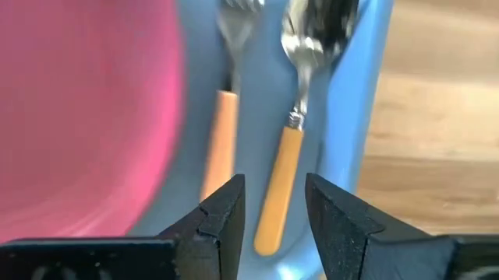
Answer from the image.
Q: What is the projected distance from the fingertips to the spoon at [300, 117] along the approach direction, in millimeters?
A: 65
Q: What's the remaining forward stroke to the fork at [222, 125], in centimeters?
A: 4.7
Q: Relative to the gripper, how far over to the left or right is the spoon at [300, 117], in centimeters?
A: right by 1.9
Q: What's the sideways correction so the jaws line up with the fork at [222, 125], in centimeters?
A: left by 3.0
